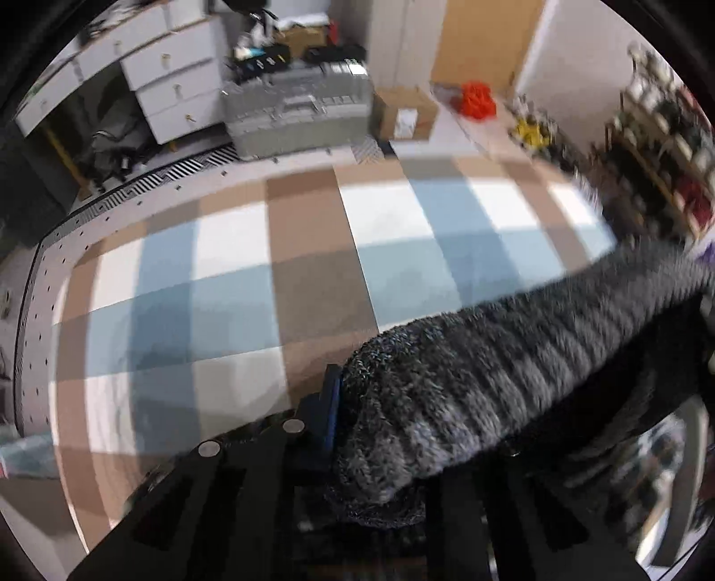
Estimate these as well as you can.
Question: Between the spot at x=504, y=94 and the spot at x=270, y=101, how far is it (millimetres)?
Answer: 1578 millimetres

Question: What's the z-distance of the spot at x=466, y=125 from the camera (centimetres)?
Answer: 98.5 centimetres

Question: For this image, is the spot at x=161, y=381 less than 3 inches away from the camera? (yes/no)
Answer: no

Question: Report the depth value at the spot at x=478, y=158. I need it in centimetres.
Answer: 25.2 centimetres

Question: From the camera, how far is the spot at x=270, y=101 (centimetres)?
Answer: 61.6 centimetres

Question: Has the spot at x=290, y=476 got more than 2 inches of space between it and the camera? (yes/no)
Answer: yes

